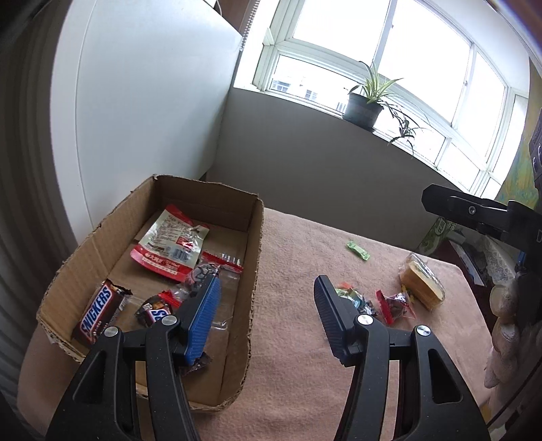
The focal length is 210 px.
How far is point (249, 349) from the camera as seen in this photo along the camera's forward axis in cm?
12.4

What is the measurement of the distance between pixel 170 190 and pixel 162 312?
7.39 inches

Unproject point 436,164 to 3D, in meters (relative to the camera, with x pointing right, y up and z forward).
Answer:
(1.510, 0.544, 1.343)

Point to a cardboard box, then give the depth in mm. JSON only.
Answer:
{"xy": [255, 257], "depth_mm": 208}

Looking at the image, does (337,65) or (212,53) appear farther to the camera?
(337,65)

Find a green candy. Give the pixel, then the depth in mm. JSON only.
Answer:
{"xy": [357, 250], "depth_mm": 359}

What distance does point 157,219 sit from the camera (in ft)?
0.834

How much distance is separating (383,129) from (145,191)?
1662 mm

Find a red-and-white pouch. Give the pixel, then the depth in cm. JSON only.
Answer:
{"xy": [169, 244], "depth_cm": 23.4}

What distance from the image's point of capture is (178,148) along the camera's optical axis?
0.442 meters

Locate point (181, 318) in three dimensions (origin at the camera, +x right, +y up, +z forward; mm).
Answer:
(-36, -39, 76)

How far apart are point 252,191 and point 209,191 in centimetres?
57.6

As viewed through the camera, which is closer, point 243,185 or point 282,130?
point 282,130

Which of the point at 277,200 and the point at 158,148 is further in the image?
the point at 277,200

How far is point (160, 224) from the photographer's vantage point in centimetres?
25.5

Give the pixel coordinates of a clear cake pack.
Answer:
(421, 281)

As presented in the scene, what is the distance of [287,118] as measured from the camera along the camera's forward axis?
26.80 inches

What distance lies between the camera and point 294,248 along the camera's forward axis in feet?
1.049

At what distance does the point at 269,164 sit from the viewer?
0.786m

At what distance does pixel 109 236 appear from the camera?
0.609 ft

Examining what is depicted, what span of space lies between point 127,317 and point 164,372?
0.522ft

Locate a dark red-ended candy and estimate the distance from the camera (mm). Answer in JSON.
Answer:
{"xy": [396, 303], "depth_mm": 242}
